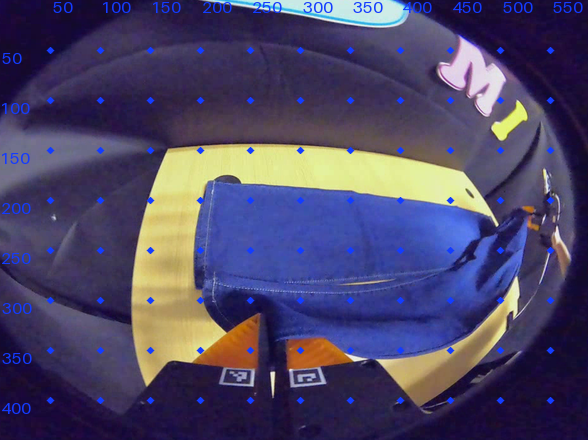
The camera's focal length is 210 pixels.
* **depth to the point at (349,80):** 20.9 centimeters
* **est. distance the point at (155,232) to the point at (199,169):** 13.0 centimeters
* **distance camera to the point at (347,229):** 26.2 centimeters
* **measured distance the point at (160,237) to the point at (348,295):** 24.1 centimeters
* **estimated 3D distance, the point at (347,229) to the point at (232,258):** 15.1 centimeters
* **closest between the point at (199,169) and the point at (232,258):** the point at (232,258)
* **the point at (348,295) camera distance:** 21.1 centimeters
